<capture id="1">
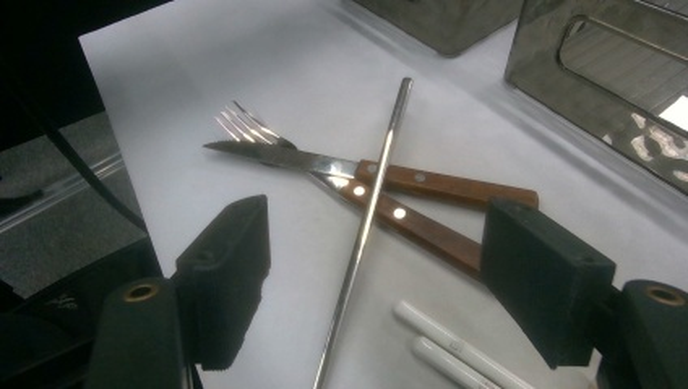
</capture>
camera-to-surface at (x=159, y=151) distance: 0.252 meters
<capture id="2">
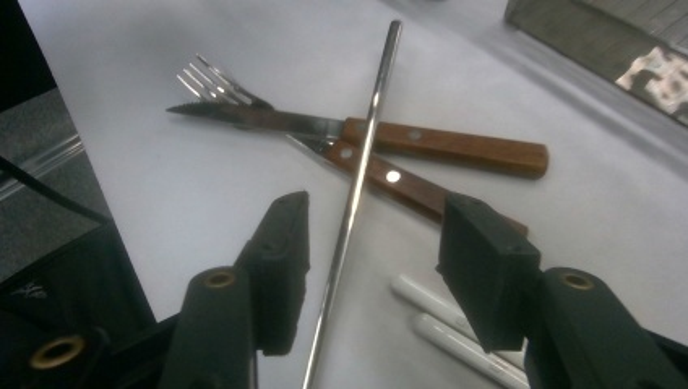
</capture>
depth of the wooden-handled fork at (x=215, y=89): 0.217 meters
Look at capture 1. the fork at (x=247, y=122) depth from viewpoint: 0.252 meters
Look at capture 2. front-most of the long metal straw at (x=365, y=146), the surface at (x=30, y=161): the long metal straw at (x=365, y=146)
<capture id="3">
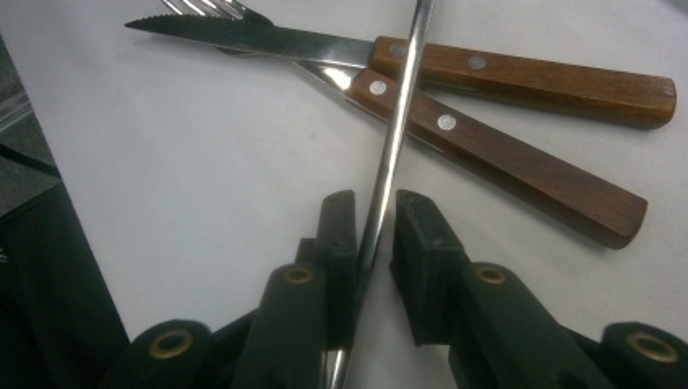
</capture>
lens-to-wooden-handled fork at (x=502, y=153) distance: 0.108 meters
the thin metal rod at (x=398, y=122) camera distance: 0.116 meters
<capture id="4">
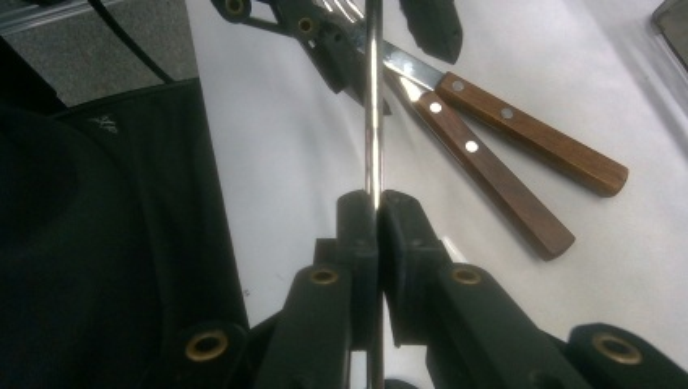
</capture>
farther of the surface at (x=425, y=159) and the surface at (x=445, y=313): the surface at (x=425, y=159)
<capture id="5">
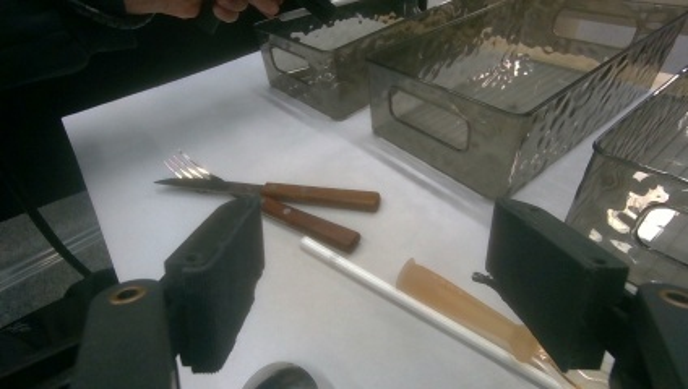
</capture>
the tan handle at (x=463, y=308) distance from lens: 0.196 meters
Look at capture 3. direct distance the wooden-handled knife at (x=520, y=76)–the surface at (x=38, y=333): 0.240 meters
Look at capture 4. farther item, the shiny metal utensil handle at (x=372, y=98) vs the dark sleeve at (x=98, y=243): the dark sleeve
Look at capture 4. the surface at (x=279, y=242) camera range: 0.169 meters
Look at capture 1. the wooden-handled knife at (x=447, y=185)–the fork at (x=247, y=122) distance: 0.146 meters
